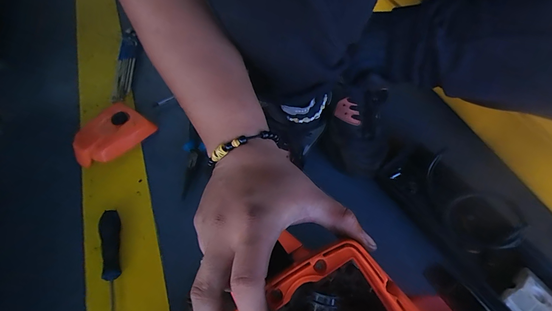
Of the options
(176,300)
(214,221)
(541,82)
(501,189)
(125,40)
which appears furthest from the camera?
(125,40)

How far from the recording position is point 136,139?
0.508 m

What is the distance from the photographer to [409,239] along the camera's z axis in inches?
16.78

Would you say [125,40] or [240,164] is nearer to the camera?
[240,164]

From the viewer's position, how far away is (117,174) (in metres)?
0.468

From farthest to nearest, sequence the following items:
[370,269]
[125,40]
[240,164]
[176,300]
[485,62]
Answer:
[125,40] > [176,300] > [485,62] > [240,164] > [370,269]

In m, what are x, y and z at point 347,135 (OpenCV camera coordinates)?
(0.112, -0.032, 0.454)

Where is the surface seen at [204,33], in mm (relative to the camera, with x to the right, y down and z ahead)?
(-63, -106, 252)

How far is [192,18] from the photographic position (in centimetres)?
24.8

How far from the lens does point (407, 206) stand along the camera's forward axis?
446 mm

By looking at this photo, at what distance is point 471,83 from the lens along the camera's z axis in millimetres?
309

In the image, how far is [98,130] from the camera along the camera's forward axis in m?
0.483

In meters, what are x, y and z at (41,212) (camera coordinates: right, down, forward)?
(-0.724, 0.175, 0.890)

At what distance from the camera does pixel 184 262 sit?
41.0 centimetres

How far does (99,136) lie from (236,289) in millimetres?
420

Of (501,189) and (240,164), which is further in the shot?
(501,189)

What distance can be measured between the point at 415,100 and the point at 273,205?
0.376m

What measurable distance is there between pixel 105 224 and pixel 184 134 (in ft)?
0.612

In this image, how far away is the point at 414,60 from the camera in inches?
13.81

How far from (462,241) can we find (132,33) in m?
0.739

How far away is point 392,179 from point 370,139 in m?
0.078

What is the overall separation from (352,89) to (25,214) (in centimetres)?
97.9

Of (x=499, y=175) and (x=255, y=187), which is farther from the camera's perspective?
(x=499, y=175)
